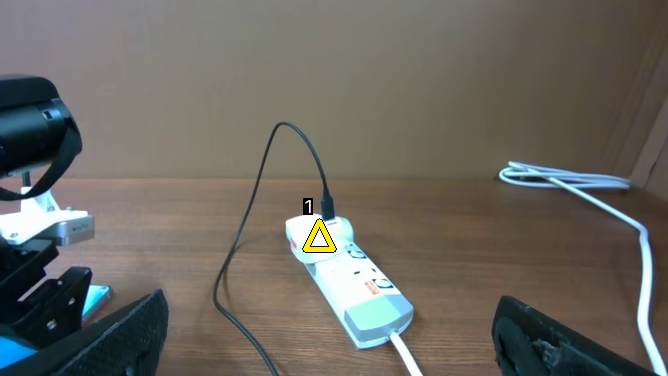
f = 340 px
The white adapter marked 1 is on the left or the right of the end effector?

left

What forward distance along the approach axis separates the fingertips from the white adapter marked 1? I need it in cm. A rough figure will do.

24 centimeters

